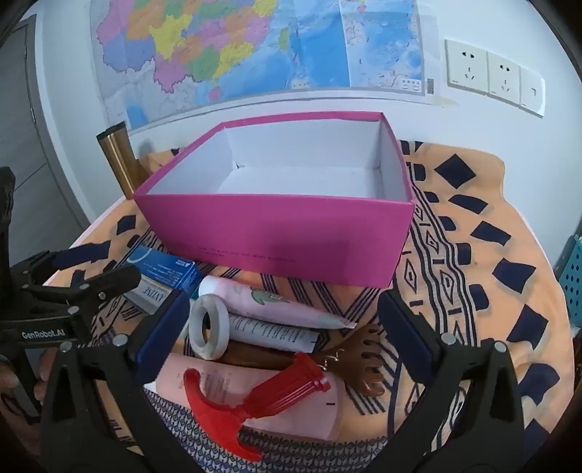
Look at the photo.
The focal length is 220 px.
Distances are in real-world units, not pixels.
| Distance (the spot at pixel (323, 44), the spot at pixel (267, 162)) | 24.7 cm |
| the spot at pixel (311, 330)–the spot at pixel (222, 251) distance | 12.3 cm |
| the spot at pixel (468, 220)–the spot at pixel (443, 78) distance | 23.6 cm |
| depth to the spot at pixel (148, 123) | 49.9 cm |
